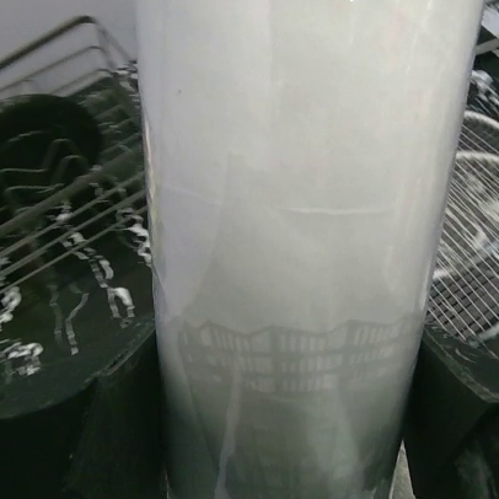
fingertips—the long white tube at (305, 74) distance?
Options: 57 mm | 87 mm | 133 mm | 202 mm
87 mm
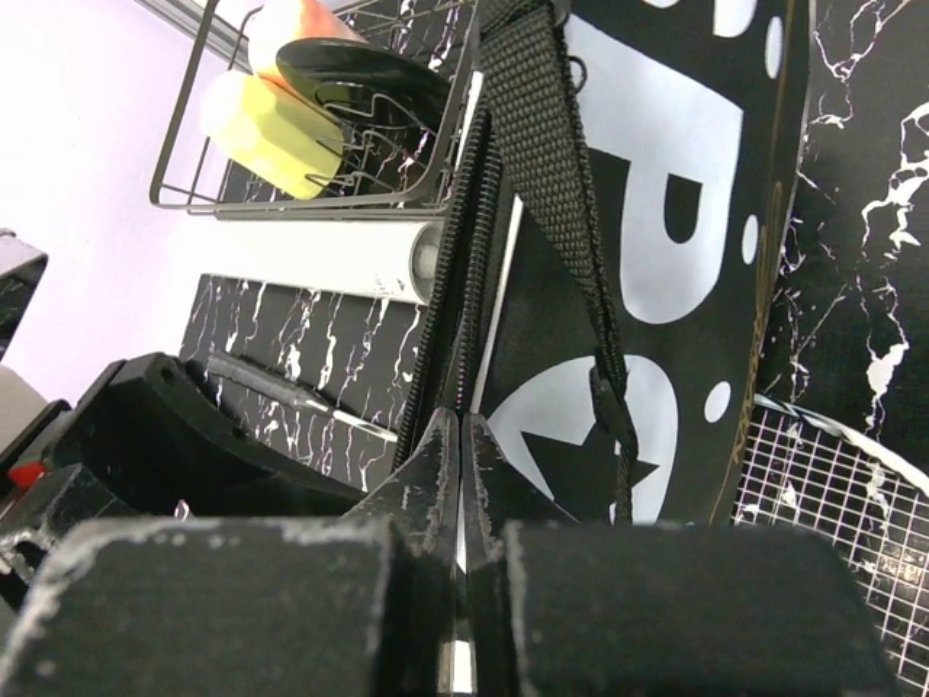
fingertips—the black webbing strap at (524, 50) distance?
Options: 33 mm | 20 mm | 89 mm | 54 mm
89 mm
